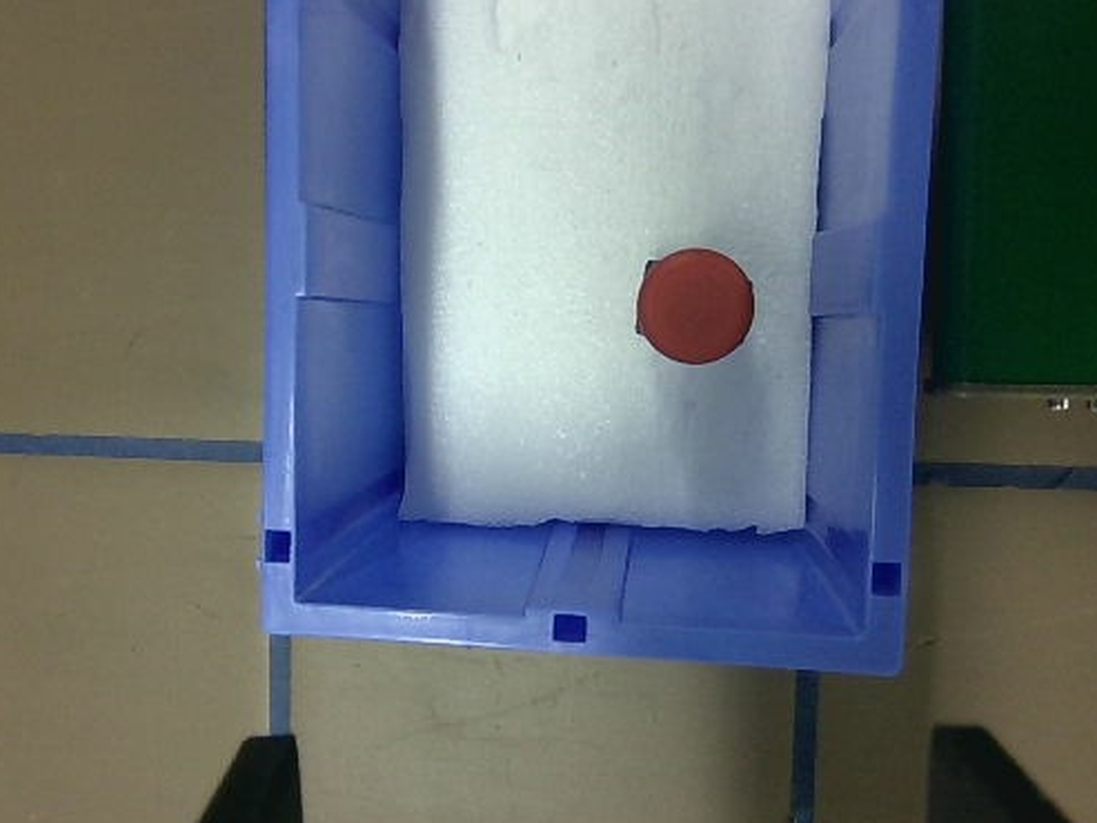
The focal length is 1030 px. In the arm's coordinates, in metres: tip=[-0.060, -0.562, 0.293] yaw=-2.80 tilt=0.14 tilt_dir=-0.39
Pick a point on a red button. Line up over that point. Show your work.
Red button: at (695, 294)
Going straight down, the gripper lands at: (629, 513)
Offset right in the picture ≈ 0.024 m
Offset up in the picture ≈ 0.084 m
Picture right, in the arm's axes = (cos(yaw), sin(yaw)) = (cos(-2.80), sin(-2.80)) = (-0.942, -0.335)
Picture up, in the arm's axes = (-sin(yaw), cos(yaw)) = (0.335, -0.942)
Move = offset right × picture right + offset up × picture up = 0.024 × (-0.942, -0.335) + 0.084 × (0.335, -0.942) = (0.006, -0.087) m
Goal = tip + move = (-0.060, -0.562) + (0.006, -0.087) = (-0.054, -0.649) m
Distance to move = √(0.006² + (-0.087)²) = 0.087 m
Lined up before moving (within 0.02 m)? 0.087 ≥ 0.02, so no
